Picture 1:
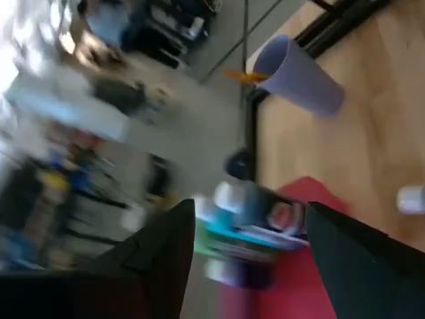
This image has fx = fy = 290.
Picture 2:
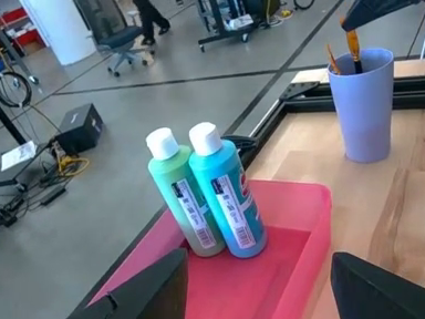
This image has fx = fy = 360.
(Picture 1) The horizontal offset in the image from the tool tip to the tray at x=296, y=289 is 0.09 m right.
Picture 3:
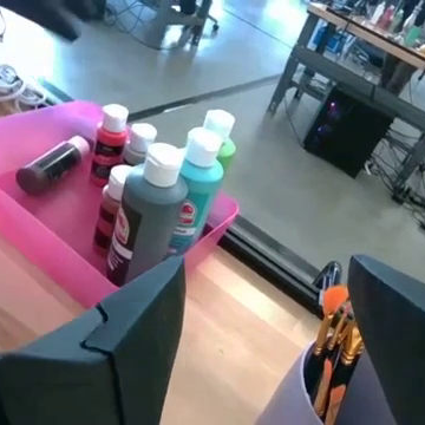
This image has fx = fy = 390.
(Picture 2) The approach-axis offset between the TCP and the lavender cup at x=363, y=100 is 0.35 m.
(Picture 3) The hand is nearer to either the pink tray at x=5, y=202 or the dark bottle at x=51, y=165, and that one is the pink tray.
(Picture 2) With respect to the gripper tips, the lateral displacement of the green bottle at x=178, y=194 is 0.06 m left.
